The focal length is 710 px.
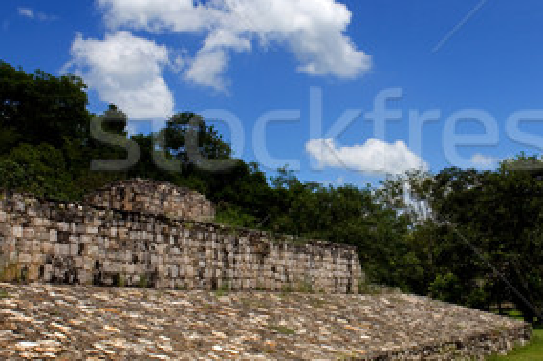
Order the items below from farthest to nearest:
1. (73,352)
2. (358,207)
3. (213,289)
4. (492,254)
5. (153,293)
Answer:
1. (358,207)
2. (492,254)
3. (213,289)
4. (153,293)
5. (73,352)

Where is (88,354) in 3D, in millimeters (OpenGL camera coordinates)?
(-1872, -1800, -7795)

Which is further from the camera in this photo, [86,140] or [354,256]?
[86,140]

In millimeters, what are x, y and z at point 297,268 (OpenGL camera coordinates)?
(694, -2221, -18194)

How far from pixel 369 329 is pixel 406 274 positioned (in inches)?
955

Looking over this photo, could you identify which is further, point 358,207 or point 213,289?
point 358,207

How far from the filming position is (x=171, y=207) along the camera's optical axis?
56.7ft

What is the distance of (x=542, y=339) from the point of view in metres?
24.4

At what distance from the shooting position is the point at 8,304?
8.82m

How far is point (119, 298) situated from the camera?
11.0 meters

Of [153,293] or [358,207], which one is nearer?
[153,293]

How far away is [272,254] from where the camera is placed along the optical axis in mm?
17133

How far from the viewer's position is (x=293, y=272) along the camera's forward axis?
1799cm

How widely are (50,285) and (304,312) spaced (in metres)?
5.59

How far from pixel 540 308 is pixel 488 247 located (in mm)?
3991

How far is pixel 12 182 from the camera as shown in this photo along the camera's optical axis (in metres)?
30.7

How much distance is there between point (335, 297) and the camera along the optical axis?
18.6m

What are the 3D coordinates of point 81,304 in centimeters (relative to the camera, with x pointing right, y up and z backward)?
(-251, -165, -999)

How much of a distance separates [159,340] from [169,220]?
4895 mm

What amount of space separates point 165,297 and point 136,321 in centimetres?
240

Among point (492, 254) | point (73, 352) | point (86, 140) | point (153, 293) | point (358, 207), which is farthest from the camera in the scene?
point (86, 140)

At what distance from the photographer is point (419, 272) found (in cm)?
3738

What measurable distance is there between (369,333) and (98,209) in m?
5.88
